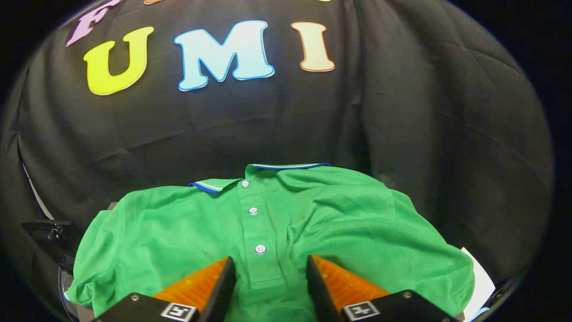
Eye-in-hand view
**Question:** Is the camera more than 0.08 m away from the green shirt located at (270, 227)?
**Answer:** Yes

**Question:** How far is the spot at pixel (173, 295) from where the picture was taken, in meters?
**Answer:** 0.065 m

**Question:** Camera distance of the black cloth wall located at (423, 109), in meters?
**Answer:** 0.615 m

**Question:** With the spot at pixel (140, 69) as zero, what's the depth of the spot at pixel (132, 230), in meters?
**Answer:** -0.342 m

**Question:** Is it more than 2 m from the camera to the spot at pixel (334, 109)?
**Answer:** No

